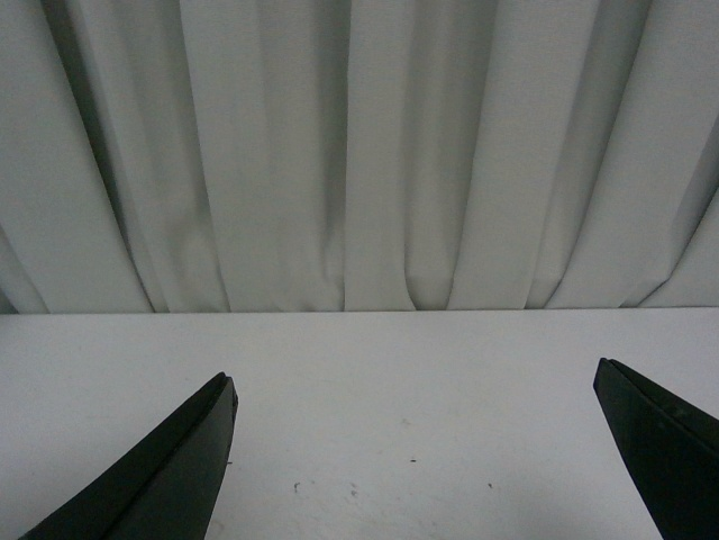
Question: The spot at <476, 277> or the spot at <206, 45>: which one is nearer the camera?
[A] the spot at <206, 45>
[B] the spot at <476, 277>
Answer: A

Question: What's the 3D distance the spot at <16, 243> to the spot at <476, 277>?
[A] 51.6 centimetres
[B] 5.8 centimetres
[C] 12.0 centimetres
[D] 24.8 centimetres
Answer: A

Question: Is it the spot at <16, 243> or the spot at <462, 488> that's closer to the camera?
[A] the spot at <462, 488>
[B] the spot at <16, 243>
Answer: A

